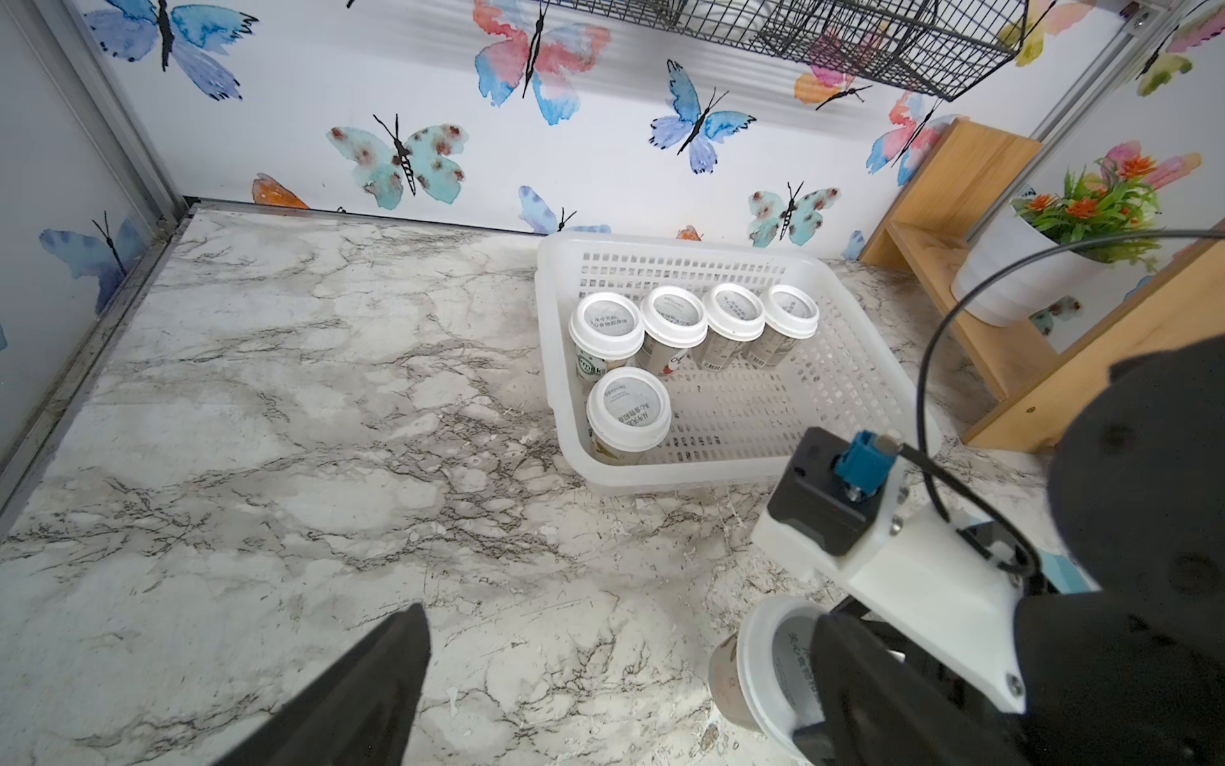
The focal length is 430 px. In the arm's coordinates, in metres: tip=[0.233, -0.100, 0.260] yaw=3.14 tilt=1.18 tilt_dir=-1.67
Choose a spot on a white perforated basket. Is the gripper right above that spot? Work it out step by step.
White perforated basket: pixel (761, 410)
Where the gripper would land: (532, 730)
Offset right in the image ≈ 0.223 m
Offset up in the image ≈ 0.276 m
Image right, in the arm's axes = (cos(yaw), sin(yaw)) = (cos(3.14), sin(3.14)) = (-1.000, 0.002)
Image up, in the arm's axes = (-sin(yaw), cos(yaw)) = (-0.002, -1.000)
Move = offset right × image right + offset up × image up = 0.223 × (-1.000, 0.002) + 0.276 × (-0.002, -1.000) = (-0.224, -0.276) m
Target = tip + move = (0.233, -0.100) + (-0.224, -0.276) = (0.009, -0.376) m
Length of the move = √((-0.224)² + (-0.276)²) = 0.355 m
Lined up (within 0.02 m)? 0.355 ≥ 0.02, so no
